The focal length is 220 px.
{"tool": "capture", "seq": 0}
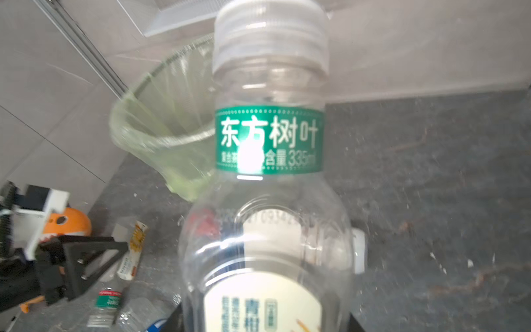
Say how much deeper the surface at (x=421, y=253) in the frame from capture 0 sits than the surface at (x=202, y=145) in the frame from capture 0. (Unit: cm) Approximately 11.9 cm.
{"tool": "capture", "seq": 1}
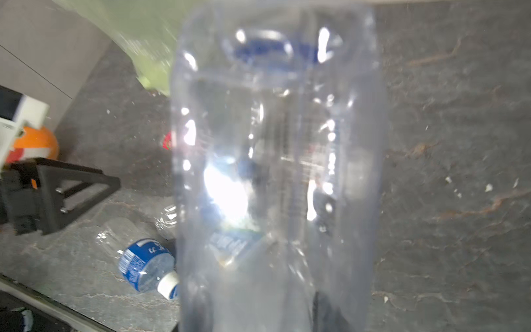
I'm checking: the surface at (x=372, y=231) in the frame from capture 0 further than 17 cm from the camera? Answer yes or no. yes
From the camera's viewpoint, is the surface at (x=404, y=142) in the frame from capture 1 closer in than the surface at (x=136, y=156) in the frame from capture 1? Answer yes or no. yes
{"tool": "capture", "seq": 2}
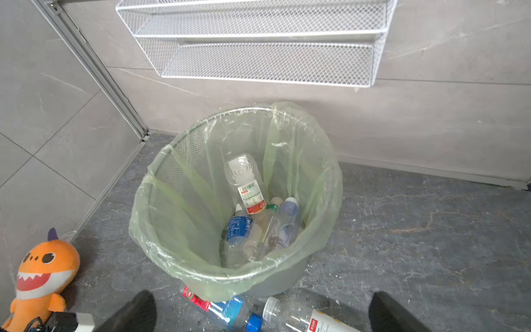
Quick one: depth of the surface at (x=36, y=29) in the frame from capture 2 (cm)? Roughly 55.0 cm.
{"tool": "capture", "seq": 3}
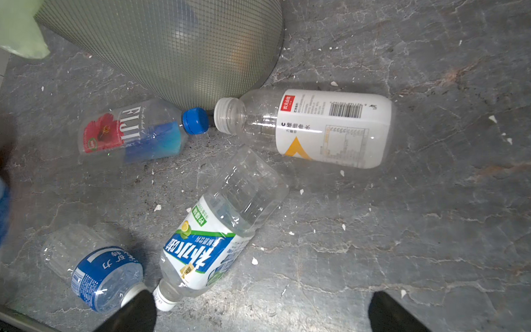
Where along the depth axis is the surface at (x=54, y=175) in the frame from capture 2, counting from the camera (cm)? Somewhere near 60.7 cm.
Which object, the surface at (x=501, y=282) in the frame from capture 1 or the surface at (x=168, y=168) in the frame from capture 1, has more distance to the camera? I'd go with the surface at (x=168, y=168) in the frame from capture 1.
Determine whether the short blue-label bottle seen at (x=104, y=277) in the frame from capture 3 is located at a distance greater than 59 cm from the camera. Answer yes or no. no
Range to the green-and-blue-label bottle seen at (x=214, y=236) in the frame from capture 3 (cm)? Its depth is about 22.0 cm.
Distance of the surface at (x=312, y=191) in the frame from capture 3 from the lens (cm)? I'd estimate 26.3 cm.
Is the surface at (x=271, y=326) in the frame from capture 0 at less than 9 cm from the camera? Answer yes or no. yes
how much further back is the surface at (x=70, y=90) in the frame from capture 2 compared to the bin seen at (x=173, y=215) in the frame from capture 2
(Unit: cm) My estimate is 29.2 cm.
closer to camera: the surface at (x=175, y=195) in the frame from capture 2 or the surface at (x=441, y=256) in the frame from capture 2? The nearer one is the surface at (x=175, y=195) in the frame from capture 2.
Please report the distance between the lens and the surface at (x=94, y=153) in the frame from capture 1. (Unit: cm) Its depth is about 52.2 cm.
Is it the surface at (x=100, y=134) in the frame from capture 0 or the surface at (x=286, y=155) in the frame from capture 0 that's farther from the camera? The surface at (x=100, y=134) in the frame from capture 0 is the more distant one.
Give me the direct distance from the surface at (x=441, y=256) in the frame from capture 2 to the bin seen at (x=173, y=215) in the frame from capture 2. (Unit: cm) About 53.9 cm apart.
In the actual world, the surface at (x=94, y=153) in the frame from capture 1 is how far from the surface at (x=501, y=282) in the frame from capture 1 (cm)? The distance is about 76.0 cm.
